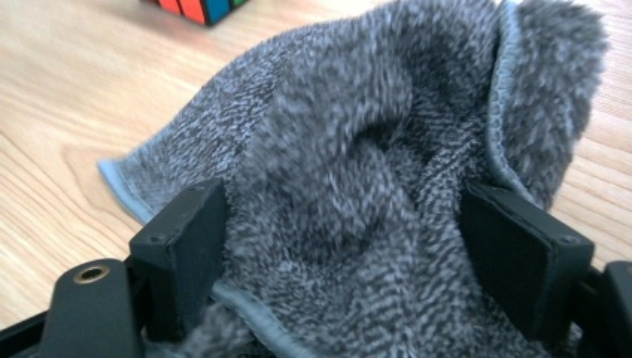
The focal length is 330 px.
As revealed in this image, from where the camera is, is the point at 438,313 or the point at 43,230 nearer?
the point at 438,313

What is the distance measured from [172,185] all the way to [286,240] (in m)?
0.041

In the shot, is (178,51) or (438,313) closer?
(438,313)

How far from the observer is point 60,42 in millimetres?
166

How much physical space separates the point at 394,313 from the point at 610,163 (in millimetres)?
124

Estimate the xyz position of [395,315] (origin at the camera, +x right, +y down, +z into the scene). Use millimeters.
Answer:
(17, 30, 70)

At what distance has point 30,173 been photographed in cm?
12.4

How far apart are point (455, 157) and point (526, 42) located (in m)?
0.031

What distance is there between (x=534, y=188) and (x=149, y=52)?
17.3cm

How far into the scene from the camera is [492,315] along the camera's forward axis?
7.2 centimetres

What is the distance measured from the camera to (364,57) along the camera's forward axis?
0.265ft

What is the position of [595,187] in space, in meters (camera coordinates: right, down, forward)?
(0.108, 0.003, 0.124)

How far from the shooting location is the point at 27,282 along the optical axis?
0.338ft

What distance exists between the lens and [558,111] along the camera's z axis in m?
0.071

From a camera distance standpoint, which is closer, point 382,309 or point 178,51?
point 382,309

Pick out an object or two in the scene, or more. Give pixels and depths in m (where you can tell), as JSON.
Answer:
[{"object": "cloth", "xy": [358, 134], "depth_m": 0.081}, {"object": "cube", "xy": [197, 6]}]

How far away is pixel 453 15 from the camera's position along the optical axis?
78 mm

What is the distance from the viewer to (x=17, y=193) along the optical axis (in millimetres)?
120
